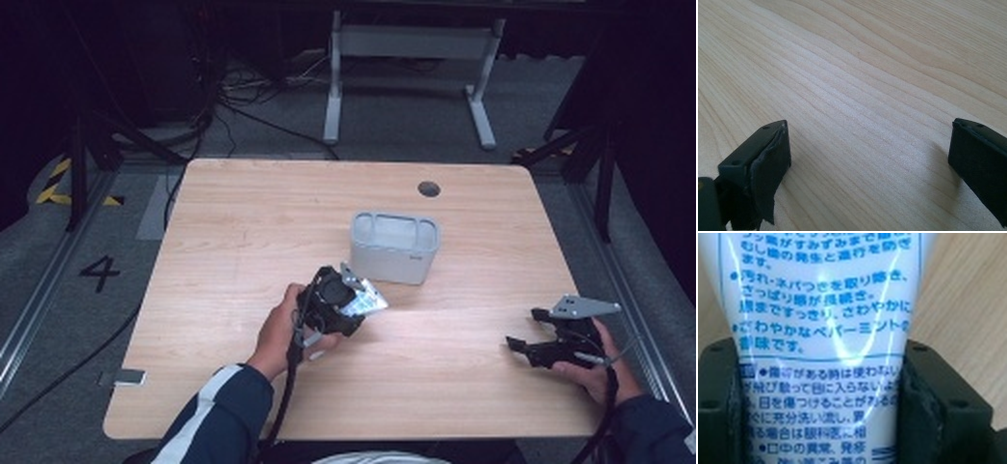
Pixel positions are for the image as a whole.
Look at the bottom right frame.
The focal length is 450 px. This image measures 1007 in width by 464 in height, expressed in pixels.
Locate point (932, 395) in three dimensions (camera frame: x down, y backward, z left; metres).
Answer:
(0.009, -0.086, -0.015)

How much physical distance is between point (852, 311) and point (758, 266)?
20mm

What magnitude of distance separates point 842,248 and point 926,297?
8.3 centimetres

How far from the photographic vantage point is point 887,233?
9.0 centimetres

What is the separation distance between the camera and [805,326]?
8.8 centimetres

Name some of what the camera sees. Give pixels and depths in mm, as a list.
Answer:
- white toothpaste tube (813,340): 88 mm

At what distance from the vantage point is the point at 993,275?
173 mm

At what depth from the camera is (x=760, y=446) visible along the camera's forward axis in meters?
0.09

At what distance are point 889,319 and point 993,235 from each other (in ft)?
0.34

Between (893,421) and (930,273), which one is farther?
(930,273)

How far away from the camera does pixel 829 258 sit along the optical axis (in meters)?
0.09

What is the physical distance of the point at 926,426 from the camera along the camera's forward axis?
0.09 m

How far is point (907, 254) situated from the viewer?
0.299 feet

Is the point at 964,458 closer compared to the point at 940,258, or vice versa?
the point at 964,458

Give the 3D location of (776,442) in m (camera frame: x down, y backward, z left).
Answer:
(0.019, -0.087, 0.015)

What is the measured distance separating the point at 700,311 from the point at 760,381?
0.251ft

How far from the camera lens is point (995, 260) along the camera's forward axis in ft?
0.57
